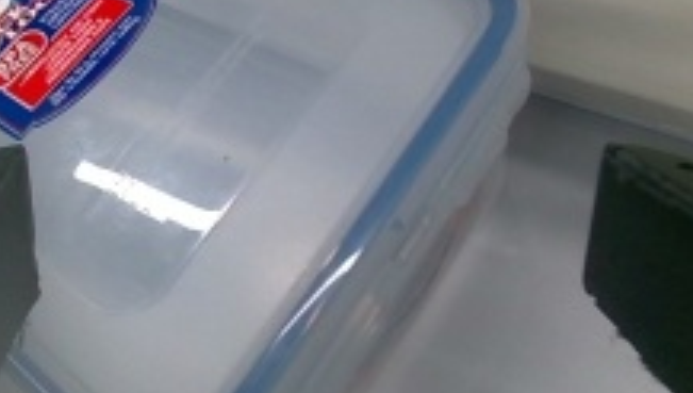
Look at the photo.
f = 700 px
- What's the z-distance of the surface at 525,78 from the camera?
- 0.144m
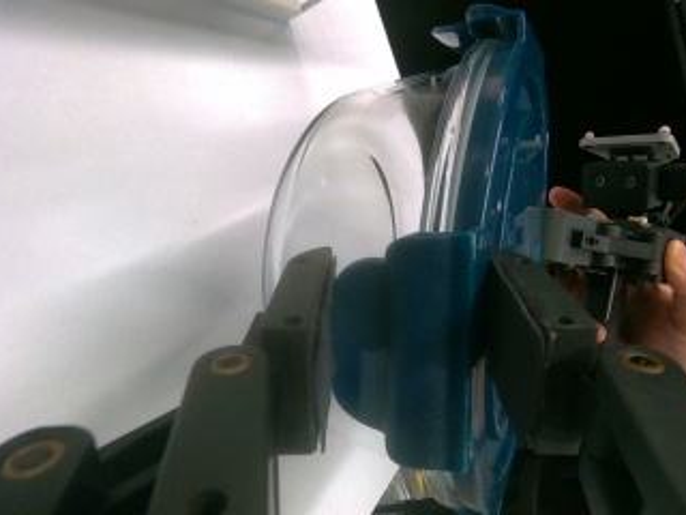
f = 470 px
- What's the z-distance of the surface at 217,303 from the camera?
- 0.235m
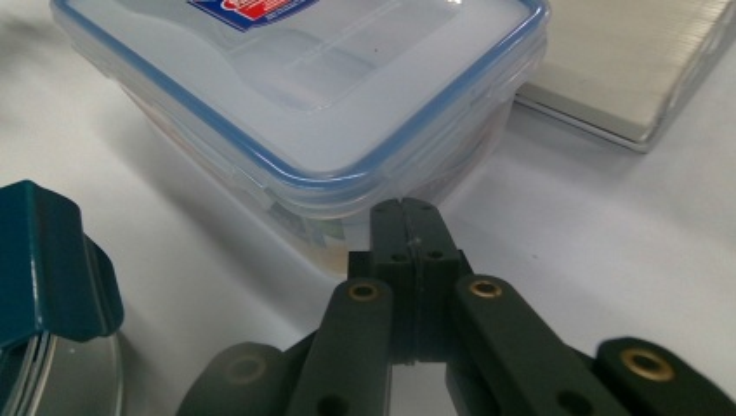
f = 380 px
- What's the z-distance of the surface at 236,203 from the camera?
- 0.175m
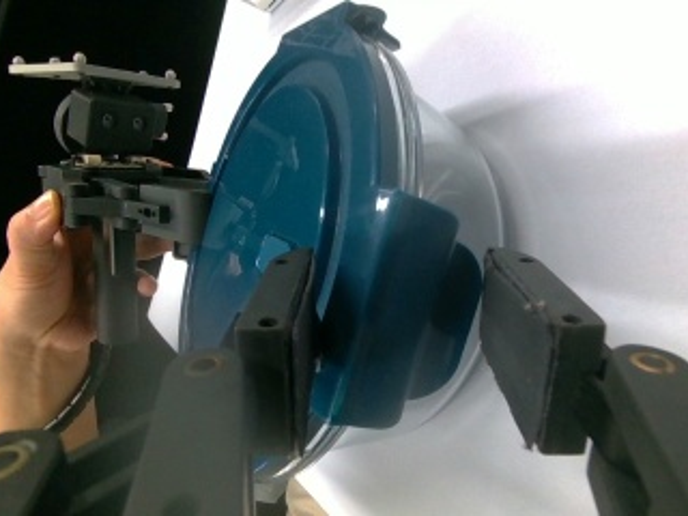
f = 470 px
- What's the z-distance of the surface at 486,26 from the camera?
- 0.178m
